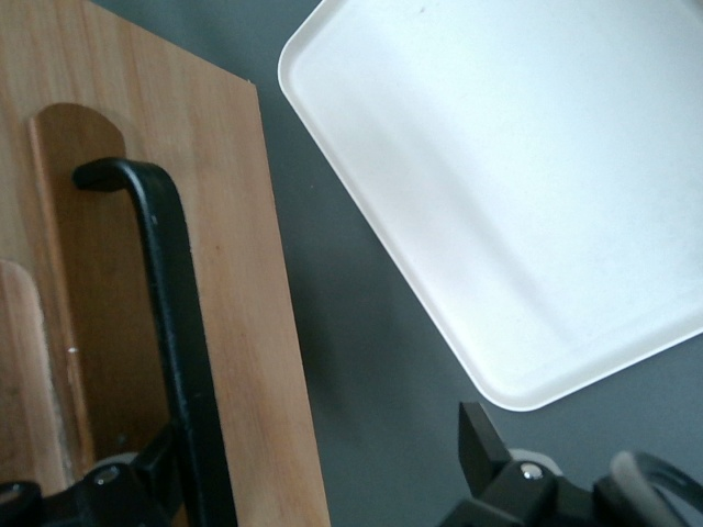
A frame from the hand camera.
In this image, the depth of the spot at (428, 421) is roughly 37.2cm.
In this image, the depth of the spot at (494, 389) is roughly 34.6cm.
In this image, the depth of the spot at (457, 406) is roughly 36.1cm.
In this image, the depth of the spot at (559, 217) is roughly 31.3cm.
In this image, the depth of the spot at (621, 354) is roughly 30.5cm.
In this image, the depth of the spot at (521, 181) is roughly 32.2cm.
Seen from the camera, the spot at (163, 179) lies at a depth of 12.7cm.
